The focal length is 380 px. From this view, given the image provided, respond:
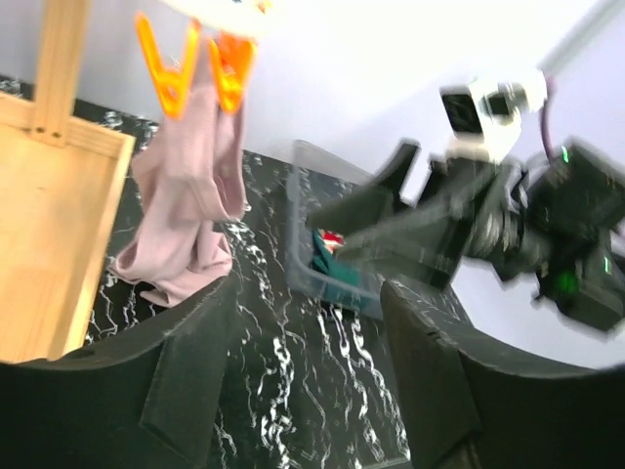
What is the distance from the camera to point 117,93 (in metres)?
0.741

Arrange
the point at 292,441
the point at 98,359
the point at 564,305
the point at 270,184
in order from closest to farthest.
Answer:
the point at 98,359 < the point at 564,305 < the point at 292,441 < the point at 270,184

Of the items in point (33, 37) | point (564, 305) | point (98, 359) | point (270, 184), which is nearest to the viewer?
point (98, 359)

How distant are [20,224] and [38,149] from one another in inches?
6.13

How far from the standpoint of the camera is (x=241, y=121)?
37.8 centimetres

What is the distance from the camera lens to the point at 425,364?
93mm

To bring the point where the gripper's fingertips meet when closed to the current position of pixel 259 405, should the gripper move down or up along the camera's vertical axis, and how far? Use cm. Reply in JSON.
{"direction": "down", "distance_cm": 21.1}

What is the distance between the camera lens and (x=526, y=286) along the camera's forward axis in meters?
0.918

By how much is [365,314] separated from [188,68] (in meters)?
0.598

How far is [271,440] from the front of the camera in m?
0.497

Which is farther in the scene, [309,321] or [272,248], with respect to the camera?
[272,248]

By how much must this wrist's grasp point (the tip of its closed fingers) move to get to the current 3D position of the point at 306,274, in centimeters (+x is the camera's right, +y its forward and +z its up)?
(-1.1, 47.3, -3.9)

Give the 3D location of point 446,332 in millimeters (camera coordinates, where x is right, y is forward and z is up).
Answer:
(32, 91, -23)

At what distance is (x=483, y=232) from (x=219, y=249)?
41.7 centimetres

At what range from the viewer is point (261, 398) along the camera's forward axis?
20.79 inches

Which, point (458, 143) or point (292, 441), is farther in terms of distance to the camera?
point (292, 441)

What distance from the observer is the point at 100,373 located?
5.9cm

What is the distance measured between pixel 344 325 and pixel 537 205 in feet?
1.501

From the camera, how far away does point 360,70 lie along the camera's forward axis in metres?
0.839

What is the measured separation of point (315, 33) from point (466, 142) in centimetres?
56.9

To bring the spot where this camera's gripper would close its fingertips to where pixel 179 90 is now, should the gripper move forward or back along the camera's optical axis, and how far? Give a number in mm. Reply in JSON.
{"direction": "forward", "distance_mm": 80}

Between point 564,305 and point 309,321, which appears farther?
point 309,321

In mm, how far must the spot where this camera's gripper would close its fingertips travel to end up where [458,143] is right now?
219

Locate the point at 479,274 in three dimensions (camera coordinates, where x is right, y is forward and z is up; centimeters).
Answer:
(44.5, 102.4, -9.7)

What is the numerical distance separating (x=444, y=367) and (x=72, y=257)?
1.822 ft

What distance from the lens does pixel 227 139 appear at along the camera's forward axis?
36.8 cm

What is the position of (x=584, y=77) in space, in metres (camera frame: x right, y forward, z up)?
(0.643, 0.895, 0.381)
